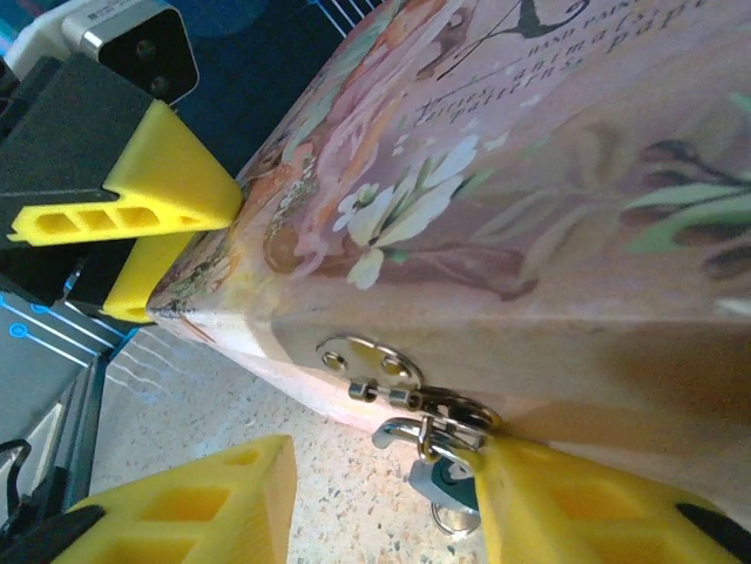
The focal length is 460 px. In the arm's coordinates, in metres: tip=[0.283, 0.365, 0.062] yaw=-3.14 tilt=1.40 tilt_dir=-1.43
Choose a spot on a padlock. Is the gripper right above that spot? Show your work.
Padlock: at (439, 479)
Where the gripper would land: (425, 485)
Error right in the image ≈ 0.003 m
Error up in the image ≈ 0.001 m
Image right, in the arm's axes = (cos(yaw), sin(yaw)) = (cos(-3.14), sin(-3.14)) = (-1.000, -0.002)
Image up, in the arm's axes = (-sin(yaw), cos(yaw)) = (0.002, -1.000)
Move = error right * image right + error up * image up = 0.003 * (-1.000, -0.002) + 0.001 * (0.002, -1.000) = (-0.003, -0.001) m
Goal = tip + move = (0.283, 0.365) + (-0.003, -0.001) = (0.280, 0.364) m
Length of the move = sqrt((-0.003)^2 + (-0.001)^2) = 0.003 m
Lined up (within 0.02 m)? 0.003 < 0.02, so yes
